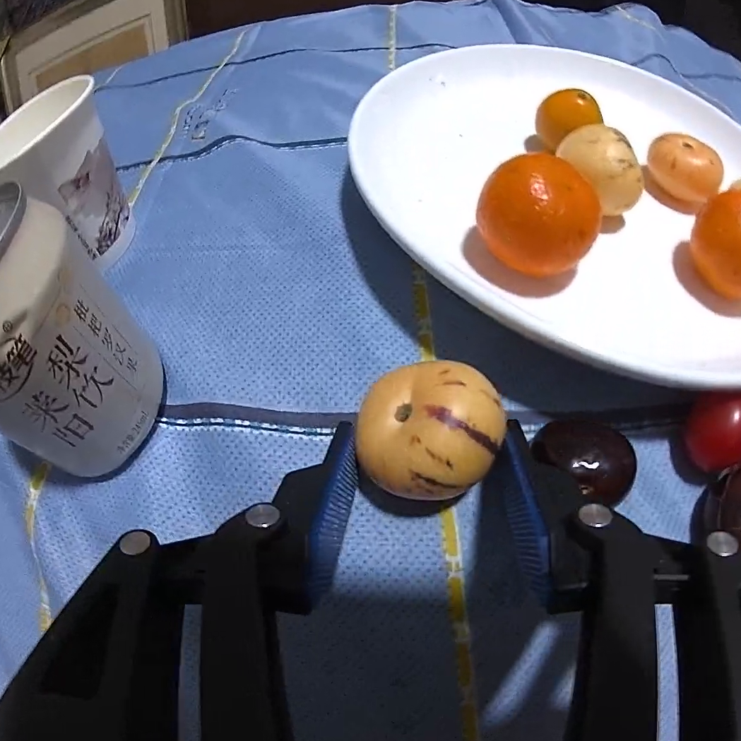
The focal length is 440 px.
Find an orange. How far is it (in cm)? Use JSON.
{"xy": [537, 211], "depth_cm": 13.2}
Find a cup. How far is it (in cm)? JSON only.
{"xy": [74, 154], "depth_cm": 12.2}
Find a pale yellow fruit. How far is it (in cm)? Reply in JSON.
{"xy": [604, 157], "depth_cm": 15.8}
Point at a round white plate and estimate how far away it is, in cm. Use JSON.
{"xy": [435, 125], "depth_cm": 21.6}
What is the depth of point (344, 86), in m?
0.269
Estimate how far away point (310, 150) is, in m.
0.219
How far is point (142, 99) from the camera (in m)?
0.278
